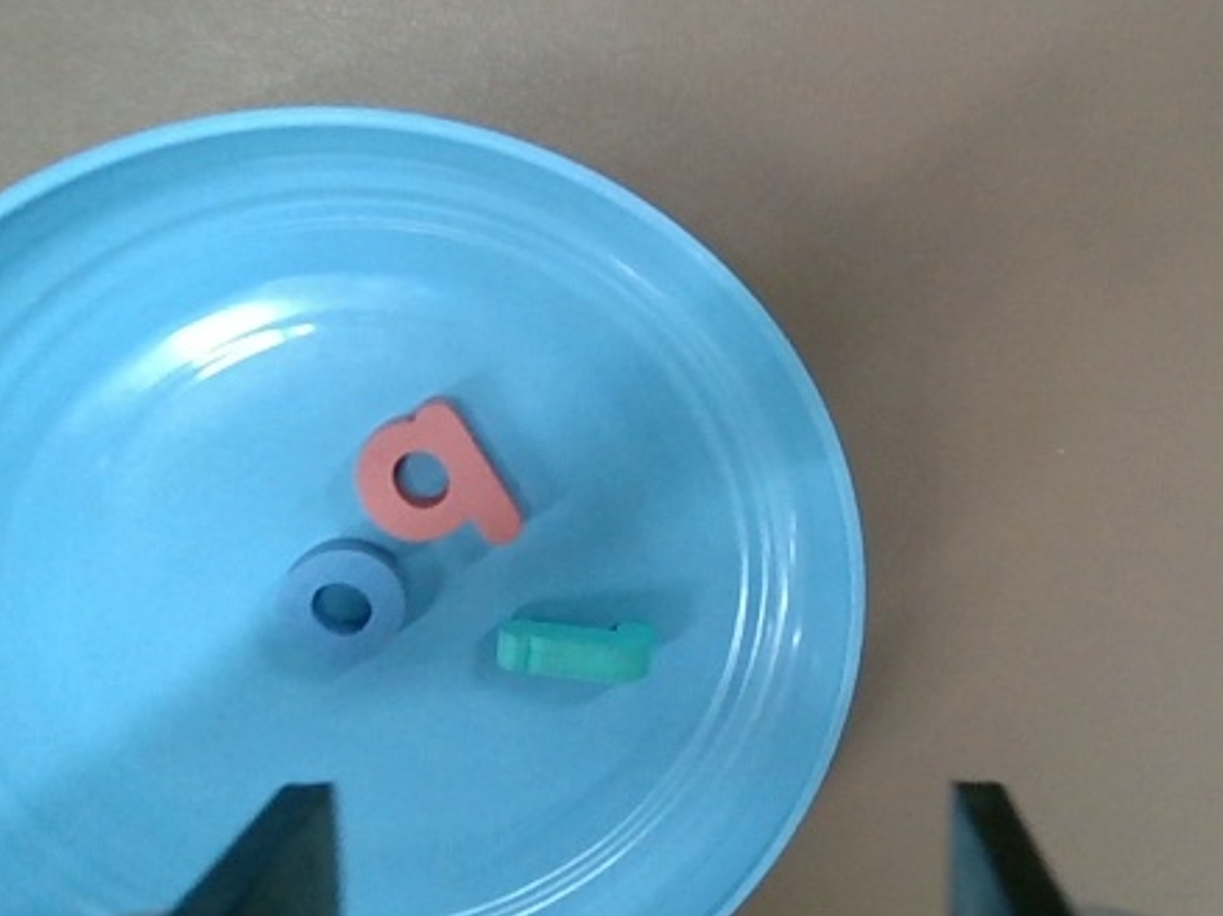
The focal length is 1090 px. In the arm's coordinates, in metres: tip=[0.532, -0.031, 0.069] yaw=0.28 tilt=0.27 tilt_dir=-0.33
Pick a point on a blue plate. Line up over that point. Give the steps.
Blue plate: at (96, 417)
Where the gripper would land: (599, 634)
Gap right in the picture ≈ -0.092 m
Gap up in the picture ≈ 0.050 m
Picture right, in the arm's axes = (cos(yaw), sin(yaw)) = (cos(0.28), sin(0.28)) = (0.961, 0.276)
Picture up, in the arm's axes = (-sin(yaw), cos(yaw)) = (-0.276, 0.961)
Move = gap right × picture right + gap up × picture up = -0.092 × (0.961, 0.276) + 0.050 × (-0.276, 0.961) = (-0.102, 0.023) m
Goal = tip + move = (0.532, -0.031) + (-0.102, 0.023) = (0.430, -0.008) m
Distance to move = √((-0.102)² + 0.023²) = 0.105 m
Lined up before the move (within 0.02 m)? 0.105 ≥ 0.02, so no
